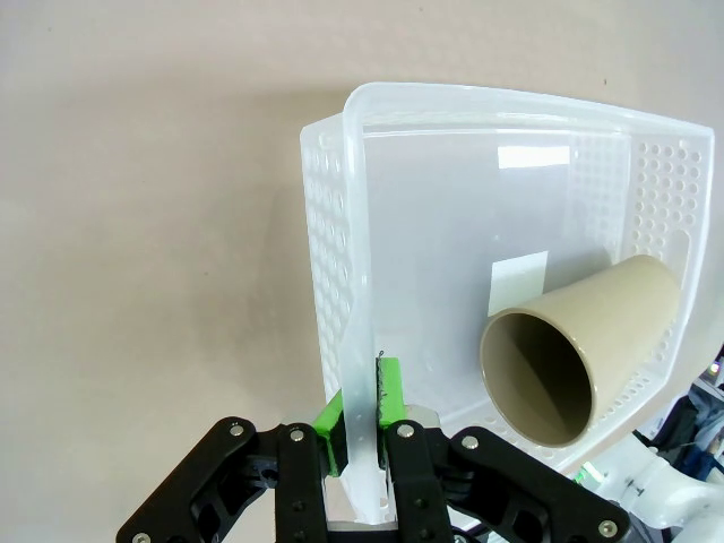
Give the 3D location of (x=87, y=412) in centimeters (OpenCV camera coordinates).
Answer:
(-15.2, 7.5, 18.4)

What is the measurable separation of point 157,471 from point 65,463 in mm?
63

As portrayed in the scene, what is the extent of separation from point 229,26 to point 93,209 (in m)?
0.103

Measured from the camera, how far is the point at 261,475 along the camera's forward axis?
103 millimetres

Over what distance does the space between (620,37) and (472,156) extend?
7.22 inches

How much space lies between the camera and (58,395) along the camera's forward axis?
0.573 ft

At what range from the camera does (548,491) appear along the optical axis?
0.078 m

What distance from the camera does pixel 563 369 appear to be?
242 millimetres

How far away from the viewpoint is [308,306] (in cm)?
21.1

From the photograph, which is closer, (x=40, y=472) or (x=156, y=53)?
(x=156, y=53)

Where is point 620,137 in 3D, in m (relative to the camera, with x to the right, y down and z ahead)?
(0.192, -0.104, 0.250)

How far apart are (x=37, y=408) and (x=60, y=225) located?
4.28 inches

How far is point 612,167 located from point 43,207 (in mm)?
351

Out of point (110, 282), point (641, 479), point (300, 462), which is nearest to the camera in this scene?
point (300, 462)

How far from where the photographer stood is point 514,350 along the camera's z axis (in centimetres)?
24.0

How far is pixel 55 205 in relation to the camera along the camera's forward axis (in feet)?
0.492

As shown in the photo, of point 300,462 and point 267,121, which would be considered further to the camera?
point 267,121

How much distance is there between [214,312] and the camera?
195 mm

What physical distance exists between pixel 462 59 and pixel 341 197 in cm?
14.1

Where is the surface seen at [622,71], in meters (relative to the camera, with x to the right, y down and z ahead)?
(0.199, -0.157, 0.240)

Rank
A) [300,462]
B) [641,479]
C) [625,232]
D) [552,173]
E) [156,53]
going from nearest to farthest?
[300,462] → [156,53] → [552,173] → [625,232] → [641,479]

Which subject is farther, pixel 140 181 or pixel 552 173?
pixel 552 173

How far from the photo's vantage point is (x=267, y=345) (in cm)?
21.1
